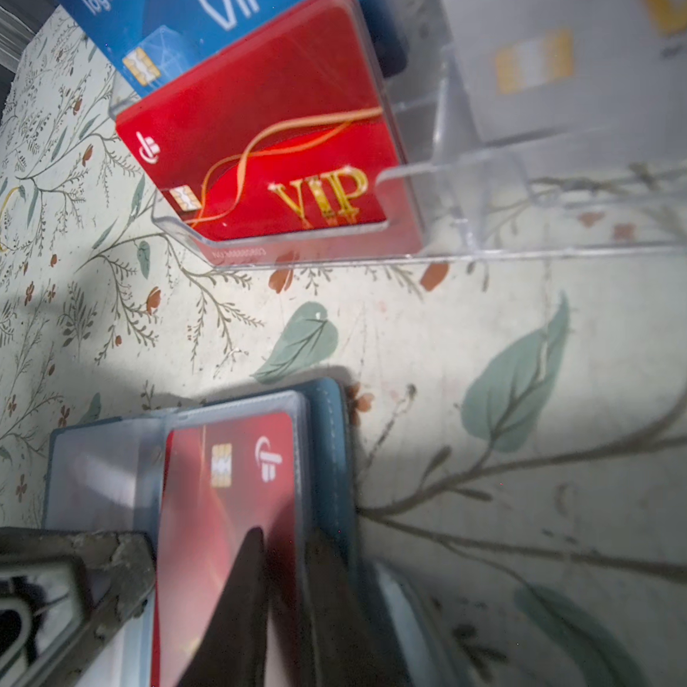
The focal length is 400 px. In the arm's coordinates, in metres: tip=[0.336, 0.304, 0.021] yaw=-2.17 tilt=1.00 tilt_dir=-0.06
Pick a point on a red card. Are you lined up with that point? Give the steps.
Red card: at (229, 470)
Spot straight below the gripper: (286, 552)
Offset right in the image ≈ -0.019 m
Offset up in the image ≈ 0.017 m
Image right, in the arm's axes = (cos(yaw), sin(yaw)) = (cos(-2.17), sin(-2.17)) = (-0.564, -0.826)
Image up, in the arm's axes = (-sin(yaw), cos(yaw)) = (0.826, -0.564)
Move = offset right × image right + offset up × image up = -0.019 × (-0.564, -0.826) + 0.017 × (0.826, -0.564) = (0.025, 0.006) m
New position = tip + move = (0.336, 0.304) + (0.025, 0.006) = (0.361, 0.310) m
Distance to move = √(0.025² + 0.006²) = 0.026 m
Lined up (within 0.02 m)? 0.026 ≥ 0.02, so no
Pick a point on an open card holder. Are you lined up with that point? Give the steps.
Open card holder: at (336, 447)
Spot straight below the gripper: (286, 552)
Offset right in the image ≈ 0.010 m
Offset up in the image ≈ 0.023 m
Image right, in the arm's axes = (cos(yaw), sin(yaw)) = (cos(-2.17), sin(-2.17)) = (-0.564, -0.826)
Image up, in the arm's axes = (-sin(yaw), cos(yaw)) = (0.826, -0.564)
Move = offset right × image right + offset up × image up = 0.010 × (-0.564, -0.826) + 0.023 × (0.826, -0.564) = (0.013, -0.021) m
New position = tip + move = (0.336, 0.304) + (0.013, -0.021) = (0.349, 0.283) m
Distance to move = √(0.013² + (-0.021)²) = 0.025 m
Lined up (within 0.02 m)? 0.025 ≥ 0.02, so no
